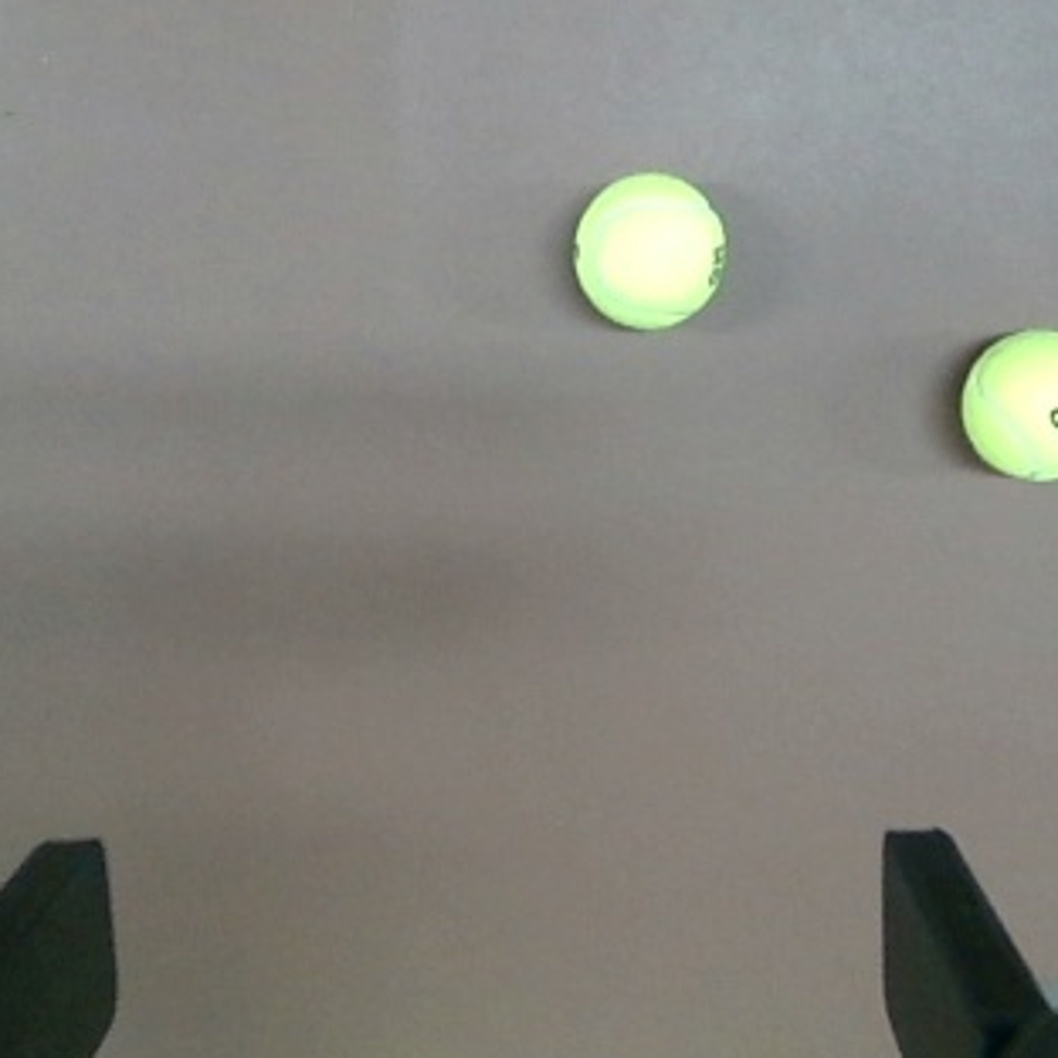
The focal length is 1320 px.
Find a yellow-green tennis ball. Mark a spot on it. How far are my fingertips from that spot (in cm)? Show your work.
Where the fingertips would meet: at (498, 856), depth ≈ 16.4 cm
Yellow-green tennis ball: at (649, 235), depth ≈ 56.6 cm
Ahead = object depth - fingertip depth = 56.6 - 16.4 = 40.2 cm
Right of the fingertips ≈ 3.9 cm
Down from the fingertips ≈ -12.1 cm
Straight-line distance = √(ahead² + right² + down²) = √(40.2² + 3.9² + (-12.1)²) = 42.2 cm
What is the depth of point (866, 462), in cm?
63.3
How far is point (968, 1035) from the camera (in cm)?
11.6
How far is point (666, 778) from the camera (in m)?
0.659
